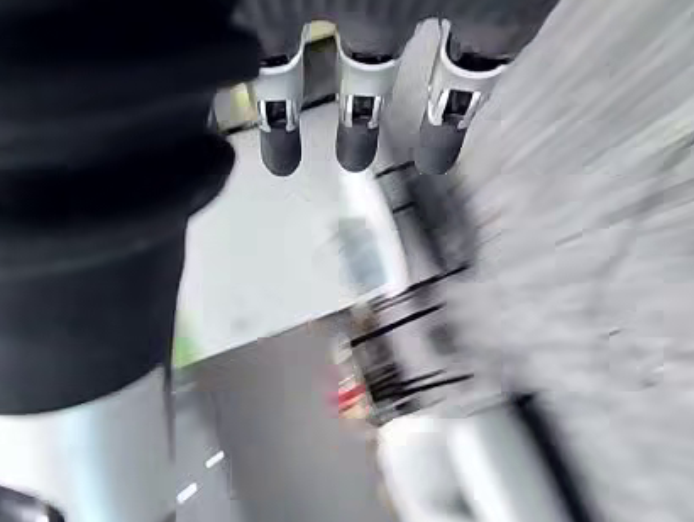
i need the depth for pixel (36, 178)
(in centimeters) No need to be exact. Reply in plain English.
I'd estimate 8 centimeters.
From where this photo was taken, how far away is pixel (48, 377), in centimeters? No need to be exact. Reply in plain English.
I'd estimate 10 centimeters.
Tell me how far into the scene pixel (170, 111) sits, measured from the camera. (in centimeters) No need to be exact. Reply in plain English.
That's 7 centimeters.
